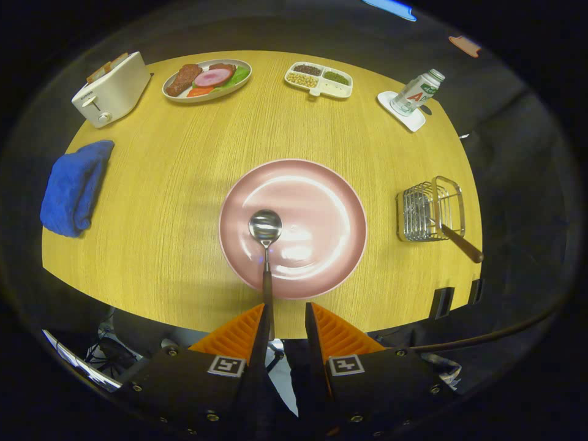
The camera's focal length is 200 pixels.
Point to a white coaster.
402,113
Which object has the greater depth, the spoon or the point at 399,129?
the point at 399,129
Which is closer to the camera if you compare the point at 378,248 and the point at 276,286?
the point at 276,286
Find the pink plate. Give the pixel, then the depth in mm.
322,202, 286 mm
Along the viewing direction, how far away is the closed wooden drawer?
I can't spot any closed wooden drawer.
Which is closer: the point at 312,271, the point at 385,109?
the point at 312,271
